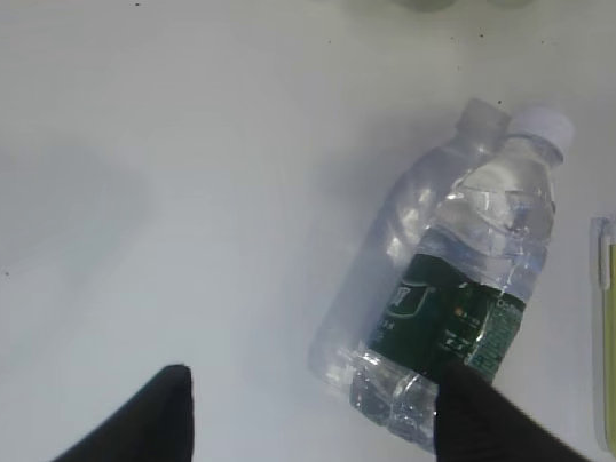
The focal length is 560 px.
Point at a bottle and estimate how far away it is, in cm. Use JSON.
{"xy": [459, 297], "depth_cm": 25.7}
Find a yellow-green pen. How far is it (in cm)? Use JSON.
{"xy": [615, 269], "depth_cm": 31.2}
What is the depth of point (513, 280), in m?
0.261
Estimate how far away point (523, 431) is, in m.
0.089
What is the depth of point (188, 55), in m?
0.316
